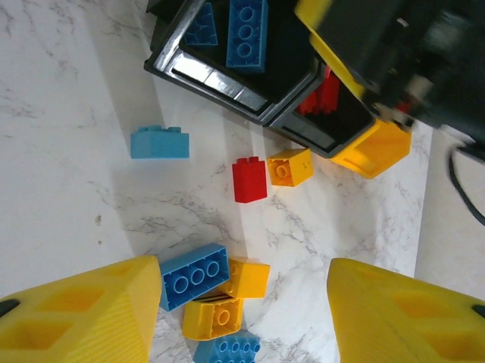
- gripper-frame offset to the yellow brick seen at (x=248, y=283): right: 0.3 centimeters, then down: 14.2 centimeters, then forward: 12.0 centimeters
- the blue brick seen at (x=198, y=271) distance (gripper tips): 16.5 centimeters
- the blue lego seen at (x=154, y=141) forward distance from tips along the gripper's pointing direction: 11.8 centimeters
- the blue lego seen at (x=154, y=141) horizontal side vs hand: left
